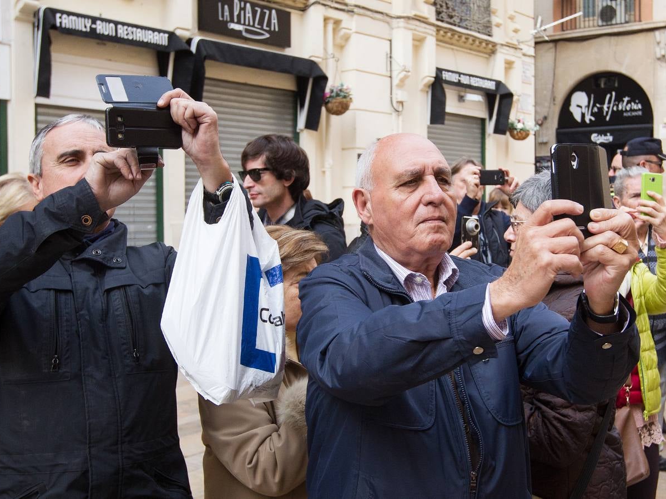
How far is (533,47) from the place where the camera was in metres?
18.1

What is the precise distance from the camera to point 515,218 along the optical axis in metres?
3.32

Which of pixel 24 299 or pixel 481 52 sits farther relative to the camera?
pixel 481 52

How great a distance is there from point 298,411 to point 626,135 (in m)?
24.3

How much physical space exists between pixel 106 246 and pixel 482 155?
1549cm

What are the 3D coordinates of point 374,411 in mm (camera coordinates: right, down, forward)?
(97, 379, 1813)

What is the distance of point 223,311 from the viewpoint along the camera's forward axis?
198 centimetres

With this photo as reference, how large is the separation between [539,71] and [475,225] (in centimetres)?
2255

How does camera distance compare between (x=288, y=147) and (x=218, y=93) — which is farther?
(x=218, y=93)

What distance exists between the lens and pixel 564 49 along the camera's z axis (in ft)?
81.7

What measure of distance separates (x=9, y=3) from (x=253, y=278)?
840 cm

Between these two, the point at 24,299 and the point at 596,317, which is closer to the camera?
the point at 596,317

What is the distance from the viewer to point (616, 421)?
3219mm

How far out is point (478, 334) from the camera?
149 cm

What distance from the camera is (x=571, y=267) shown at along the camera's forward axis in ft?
4.71

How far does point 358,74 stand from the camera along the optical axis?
1339 cm

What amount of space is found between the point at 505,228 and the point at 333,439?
4959 mm

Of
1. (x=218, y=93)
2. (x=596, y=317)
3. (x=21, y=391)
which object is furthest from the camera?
(x=218, y=93)

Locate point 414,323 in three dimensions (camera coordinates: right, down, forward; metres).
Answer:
(0.16, 0.15, 1.54)

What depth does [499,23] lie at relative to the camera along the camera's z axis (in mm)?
16903

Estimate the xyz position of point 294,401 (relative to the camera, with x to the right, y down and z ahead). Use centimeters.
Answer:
(-12, 47, 239)

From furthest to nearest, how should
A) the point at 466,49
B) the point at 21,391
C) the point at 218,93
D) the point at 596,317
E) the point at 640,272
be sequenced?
the point at 466,49, the point at 218,93, the point at 640,272, the point at 21,391, the point at 596,317

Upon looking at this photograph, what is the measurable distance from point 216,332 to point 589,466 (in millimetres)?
1270
